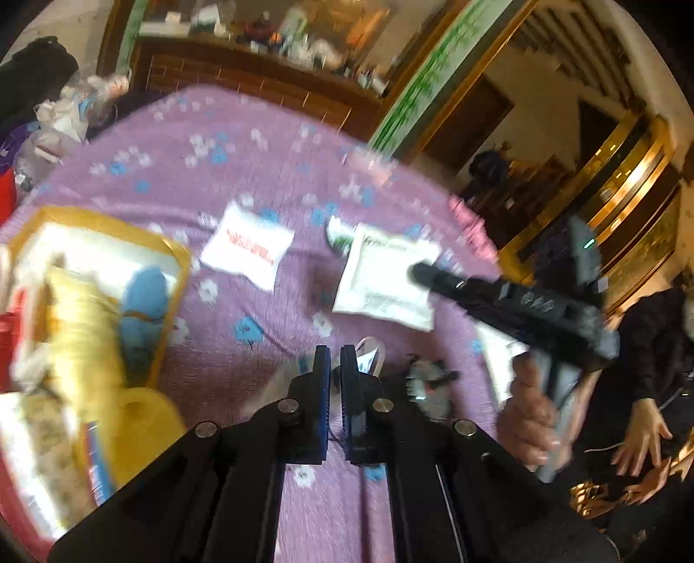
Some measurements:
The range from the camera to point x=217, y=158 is 32 centimetres.
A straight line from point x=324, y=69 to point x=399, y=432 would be 116 centimetres long.
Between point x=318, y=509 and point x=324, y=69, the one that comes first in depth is point x=318, y=509.
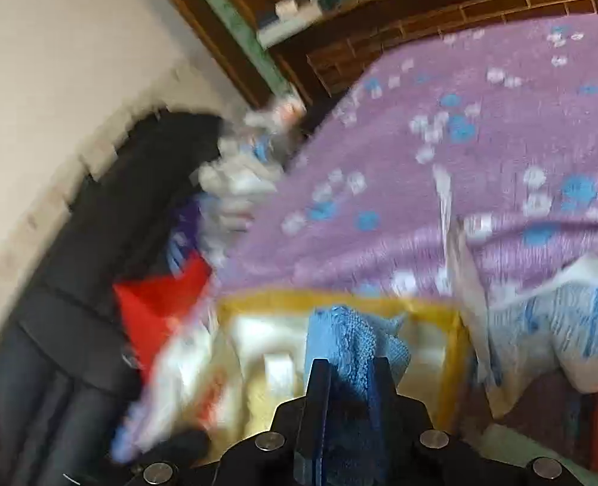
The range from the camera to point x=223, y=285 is 32 centimetres.
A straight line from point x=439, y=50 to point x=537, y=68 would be 19 centimetres long.
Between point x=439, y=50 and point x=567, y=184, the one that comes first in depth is point x=567, y=184.
